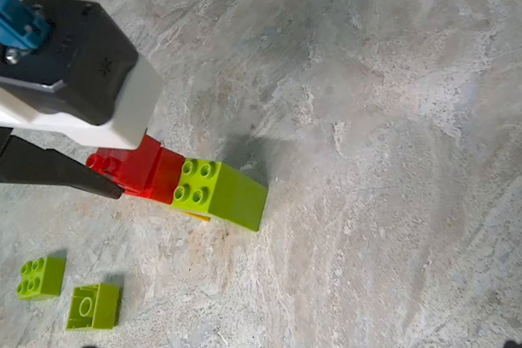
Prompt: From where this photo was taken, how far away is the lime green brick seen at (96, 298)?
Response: 12.3 inches

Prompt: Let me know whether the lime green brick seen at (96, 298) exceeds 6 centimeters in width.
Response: No

